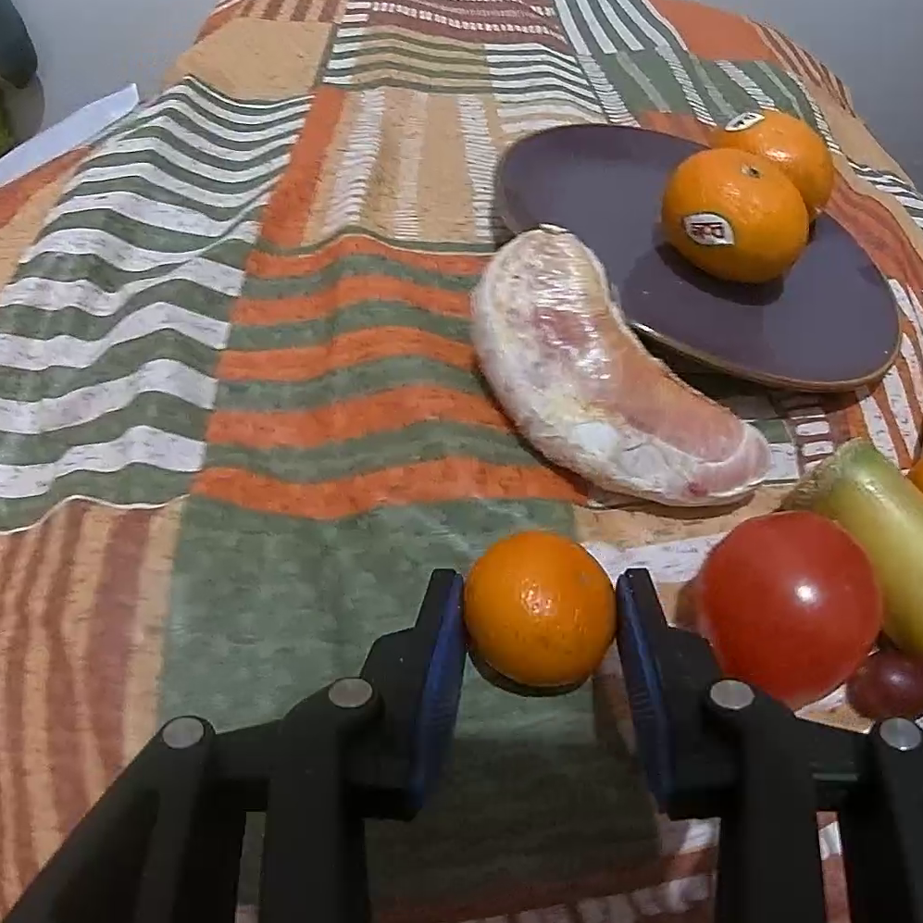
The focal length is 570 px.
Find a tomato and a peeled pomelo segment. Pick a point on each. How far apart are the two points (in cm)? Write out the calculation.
Tomato: pixel (786, 599), depth ≈ 11.1 cm
Peeled pomelo segment: pixel (591, 399), depth ≈ 15.7 cm
Offset in the image plane ≈ 6.0 cm
Depth offset = 15.7 - 11.1 = 4.6 cm
Distance = sqrt(offset in the image plane^2 + depth offset^2) = sqrt(6.0^2 + 4.6^2) = 7.6 cm
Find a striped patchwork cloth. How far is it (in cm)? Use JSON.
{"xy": [174, 436], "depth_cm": 14.3}
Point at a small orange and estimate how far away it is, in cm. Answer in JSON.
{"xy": [735, 215], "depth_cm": 19.5}
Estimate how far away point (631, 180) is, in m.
0.259
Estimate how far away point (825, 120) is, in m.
0.402
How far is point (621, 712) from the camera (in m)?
0.122
